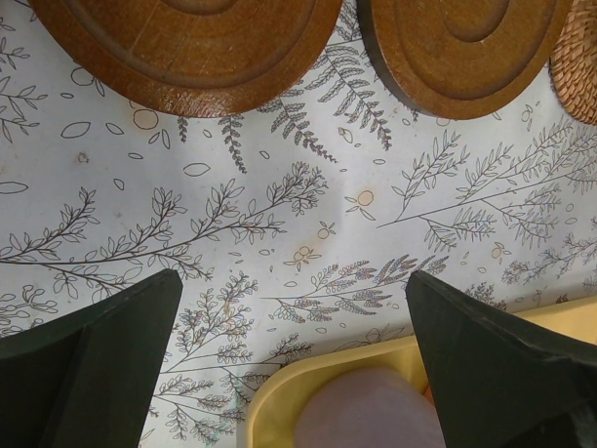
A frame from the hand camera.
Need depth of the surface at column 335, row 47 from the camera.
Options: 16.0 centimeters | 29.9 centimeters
16.0 centimeters
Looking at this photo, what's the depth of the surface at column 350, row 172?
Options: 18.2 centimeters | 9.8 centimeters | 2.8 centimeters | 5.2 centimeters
18.2 centimeters
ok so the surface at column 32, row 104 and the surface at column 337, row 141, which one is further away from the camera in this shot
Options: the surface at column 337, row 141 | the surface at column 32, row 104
the surface at column 337, row 141
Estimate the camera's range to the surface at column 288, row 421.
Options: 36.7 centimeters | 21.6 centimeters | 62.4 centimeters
21.6 centimeters
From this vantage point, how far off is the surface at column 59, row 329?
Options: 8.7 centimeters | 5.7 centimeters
8.7 centimeters
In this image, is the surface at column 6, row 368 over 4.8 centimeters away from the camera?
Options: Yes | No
Yes
